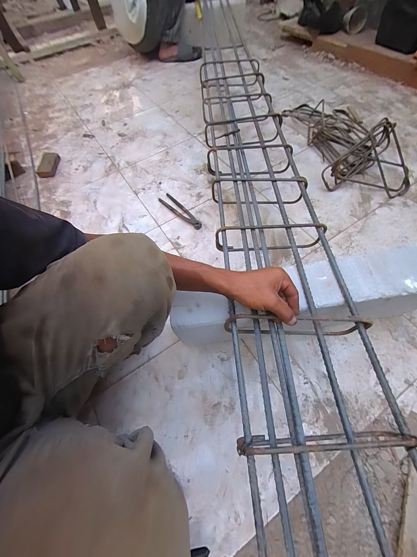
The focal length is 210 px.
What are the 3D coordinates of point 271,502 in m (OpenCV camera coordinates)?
(0.127, 0.449, 0.425)

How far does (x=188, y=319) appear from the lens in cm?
40.4

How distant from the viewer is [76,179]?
34.17 inches

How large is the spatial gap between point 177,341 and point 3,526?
45.2 centimetres

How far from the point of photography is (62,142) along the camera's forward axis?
96.0 cm

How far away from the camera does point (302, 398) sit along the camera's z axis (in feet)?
1.648

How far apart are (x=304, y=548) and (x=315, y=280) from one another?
50.2 cm

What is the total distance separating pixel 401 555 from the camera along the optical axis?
1.238ft

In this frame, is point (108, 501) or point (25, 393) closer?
point (108, 501)

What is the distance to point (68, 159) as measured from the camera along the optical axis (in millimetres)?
915

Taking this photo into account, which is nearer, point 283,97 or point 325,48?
point 283,97

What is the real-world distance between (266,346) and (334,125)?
1056mm

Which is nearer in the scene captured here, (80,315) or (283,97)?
(80,315)

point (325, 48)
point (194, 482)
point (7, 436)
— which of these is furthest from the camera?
point (325, 48)

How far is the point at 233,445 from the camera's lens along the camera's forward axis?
46.7 cm

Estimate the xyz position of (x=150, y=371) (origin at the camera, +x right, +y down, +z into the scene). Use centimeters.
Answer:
(-14.9, 24.0, 54.6)

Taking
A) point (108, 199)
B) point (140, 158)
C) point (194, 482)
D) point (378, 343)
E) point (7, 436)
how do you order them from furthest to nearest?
1. point (140, 158)
2. point (108, 199)
3. point (378, 343)
4. point (194, 482)
5. point (7, 436)

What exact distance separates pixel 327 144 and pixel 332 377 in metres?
1.006

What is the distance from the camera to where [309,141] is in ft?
3.250

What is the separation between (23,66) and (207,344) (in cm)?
163.2

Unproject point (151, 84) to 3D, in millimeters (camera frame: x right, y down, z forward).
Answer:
(-333, -1127, 1232)

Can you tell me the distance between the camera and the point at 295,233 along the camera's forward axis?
0.734 meters

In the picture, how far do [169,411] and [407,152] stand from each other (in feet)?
4.325
